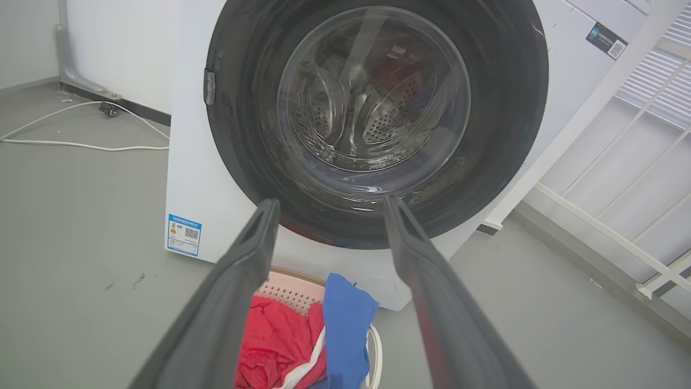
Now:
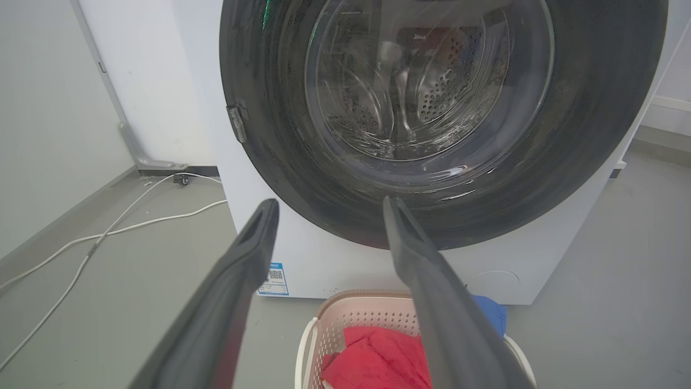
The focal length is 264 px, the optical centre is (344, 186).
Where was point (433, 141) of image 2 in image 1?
[368, 161]
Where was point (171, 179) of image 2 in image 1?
[98, 106]
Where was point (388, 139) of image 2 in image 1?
[333, 146]
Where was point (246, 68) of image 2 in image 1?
[236, 45]
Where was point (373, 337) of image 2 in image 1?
[267, 307]
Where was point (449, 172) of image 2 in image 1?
[368, 188]
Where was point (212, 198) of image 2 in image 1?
[138, 141]
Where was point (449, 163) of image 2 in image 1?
[371, 182]
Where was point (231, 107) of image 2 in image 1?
[209, 70]
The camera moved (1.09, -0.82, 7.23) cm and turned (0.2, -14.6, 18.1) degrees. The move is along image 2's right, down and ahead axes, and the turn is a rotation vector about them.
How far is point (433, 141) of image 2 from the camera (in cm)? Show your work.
Match in image 1: (368, 161)
Lens distortion: small
With the camera's turn undone = (368, 161) rotated by (-0.2, 14.6, -18.1) degrees = (428, 143)
Shift in x = 428 - 433 = -5 px, too small to triangulate
Estimated depth ≈ 42.6 cm
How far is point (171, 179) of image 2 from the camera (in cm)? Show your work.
Match in image 1: (98, 106)
Lens distortion: too large to triangulate
Estimated depth ≈ 111.4 cm
